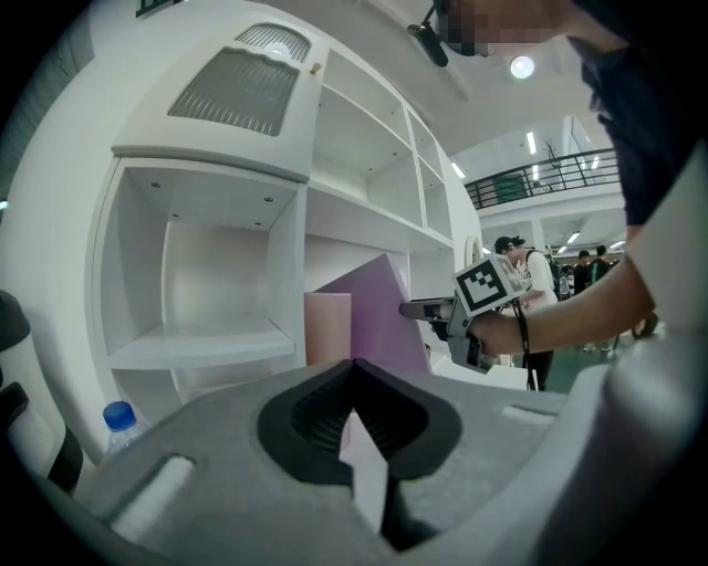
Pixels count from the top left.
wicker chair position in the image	no wicker chair in this image
pixel of the purple box	(385, 312)
